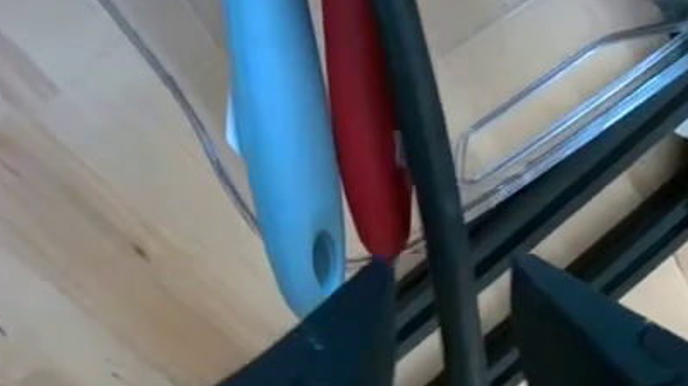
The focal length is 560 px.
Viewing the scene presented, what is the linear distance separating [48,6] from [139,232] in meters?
0.086

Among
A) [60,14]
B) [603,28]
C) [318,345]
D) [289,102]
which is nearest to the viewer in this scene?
[318,345]

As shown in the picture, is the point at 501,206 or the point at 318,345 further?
the point at 501,206

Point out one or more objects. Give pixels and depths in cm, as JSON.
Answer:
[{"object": "red handle", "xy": [359, 107], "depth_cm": 11.6}, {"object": "black handle", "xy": [448, 227], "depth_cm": 9.5}, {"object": "blue handle", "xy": [273, 107], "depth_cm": 11.4}]

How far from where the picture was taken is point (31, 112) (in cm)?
21.1

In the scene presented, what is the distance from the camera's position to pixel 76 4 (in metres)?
0.203

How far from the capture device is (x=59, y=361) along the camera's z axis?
23.8 centimetres

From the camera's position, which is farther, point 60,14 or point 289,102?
point 60,14

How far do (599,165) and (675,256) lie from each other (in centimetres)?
8.2

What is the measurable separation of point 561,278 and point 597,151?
16.8 centimetres

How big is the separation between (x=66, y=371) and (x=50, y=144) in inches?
3.66

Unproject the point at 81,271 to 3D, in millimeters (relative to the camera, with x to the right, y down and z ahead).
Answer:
(-100, 31, 229)

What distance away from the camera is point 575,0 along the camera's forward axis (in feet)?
0.744

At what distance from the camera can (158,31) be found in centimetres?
20.9

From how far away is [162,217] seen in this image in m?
0.228

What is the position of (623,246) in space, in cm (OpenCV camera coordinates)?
(13.3, 2.5, 25.2)

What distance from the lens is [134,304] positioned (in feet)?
0.775

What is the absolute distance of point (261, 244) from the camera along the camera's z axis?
23.8 centimetres
